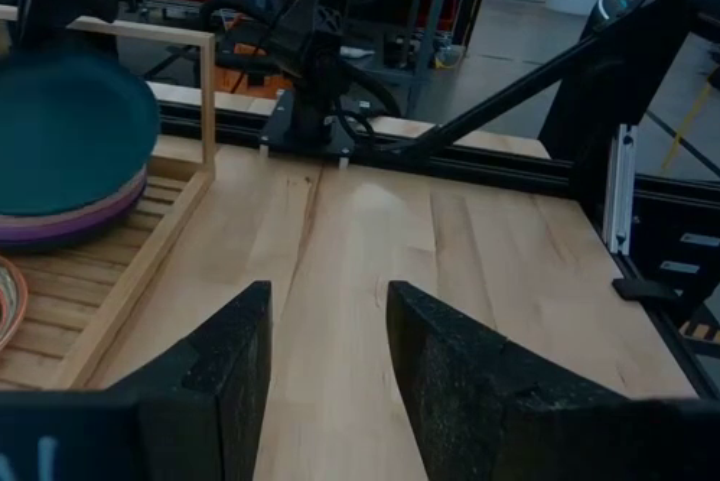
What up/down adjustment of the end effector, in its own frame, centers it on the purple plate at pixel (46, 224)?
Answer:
It's 7.8cm down in the gripper's frame.
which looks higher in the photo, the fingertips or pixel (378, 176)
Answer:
In the photo, pixel (378, 176) appears higher than the fingertips.
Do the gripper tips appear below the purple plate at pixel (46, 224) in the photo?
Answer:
Yes.
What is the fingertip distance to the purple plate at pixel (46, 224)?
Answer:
Close to 36.1cm.
